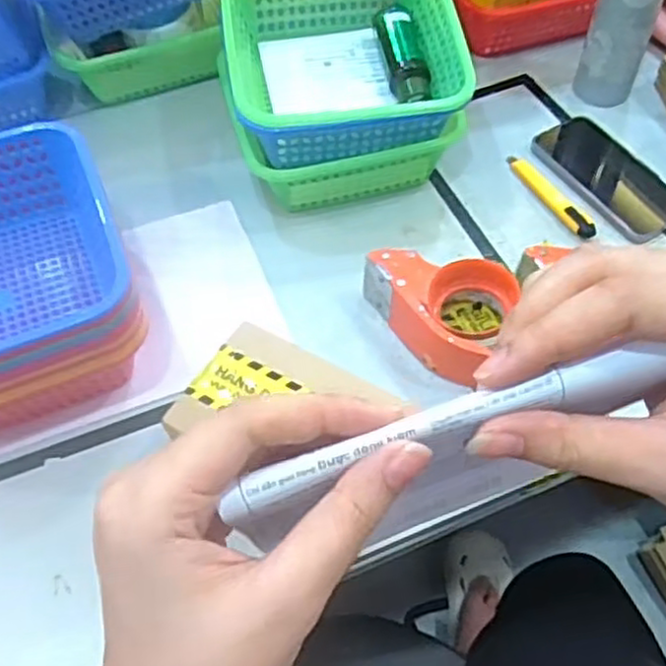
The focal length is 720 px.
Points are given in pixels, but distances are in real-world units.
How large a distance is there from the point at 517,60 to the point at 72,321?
0.64m

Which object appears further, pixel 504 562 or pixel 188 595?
pixel 504 562

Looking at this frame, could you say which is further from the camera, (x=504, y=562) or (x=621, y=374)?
(x=504, y=562)

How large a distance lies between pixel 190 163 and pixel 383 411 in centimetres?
65.5

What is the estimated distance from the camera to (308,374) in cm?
52.7

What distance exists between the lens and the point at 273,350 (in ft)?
1.77

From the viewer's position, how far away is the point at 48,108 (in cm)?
84.5

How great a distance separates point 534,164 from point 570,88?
14.3 cm

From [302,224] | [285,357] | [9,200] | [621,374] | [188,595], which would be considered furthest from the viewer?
[302,224]

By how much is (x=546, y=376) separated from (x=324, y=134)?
49.9 centimetres

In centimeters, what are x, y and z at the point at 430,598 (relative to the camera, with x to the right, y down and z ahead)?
(16.5, 45.1, 123.4)

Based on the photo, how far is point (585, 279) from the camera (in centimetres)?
21.5

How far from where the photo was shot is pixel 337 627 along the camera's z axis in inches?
24.47

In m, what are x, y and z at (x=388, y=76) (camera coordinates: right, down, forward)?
(0.058, -0.269, 0.756)

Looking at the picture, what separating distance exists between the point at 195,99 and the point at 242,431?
2.440ft

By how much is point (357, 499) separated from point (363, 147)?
1.745ft

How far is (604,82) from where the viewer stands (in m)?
0.82

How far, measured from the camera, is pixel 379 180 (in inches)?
28.93

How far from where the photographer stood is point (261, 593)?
0.20 meters

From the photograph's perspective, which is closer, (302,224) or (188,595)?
(188,595)

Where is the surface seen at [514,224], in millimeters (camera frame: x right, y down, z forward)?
(185, -111, 734)

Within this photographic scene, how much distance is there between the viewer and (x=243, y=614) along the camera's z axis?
19.5 centimetres

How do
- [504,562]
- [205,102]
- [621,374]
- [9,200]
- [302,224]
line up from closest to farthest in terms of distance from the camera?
[621,374], [9,200], [302,224], [205,102], [504,562]
